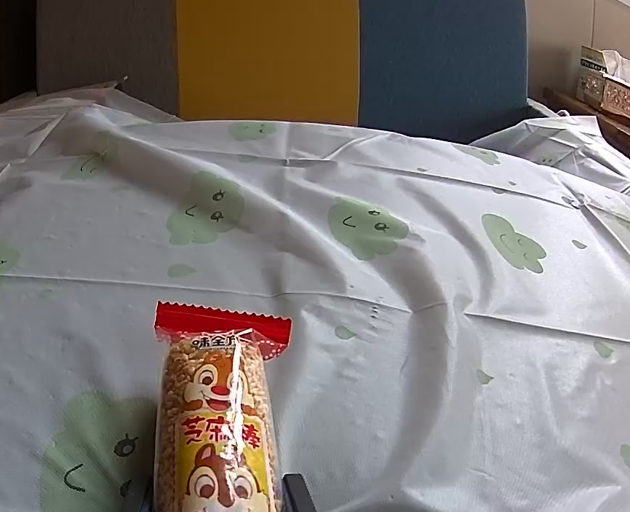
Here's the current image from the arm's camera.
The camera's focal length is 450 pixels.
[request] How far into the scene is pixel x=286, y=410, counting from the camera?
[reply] 137 mm
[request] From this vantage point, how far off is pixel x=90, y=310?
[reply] 169 mm
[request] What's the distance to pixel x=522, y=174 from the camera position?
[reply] 381 mm
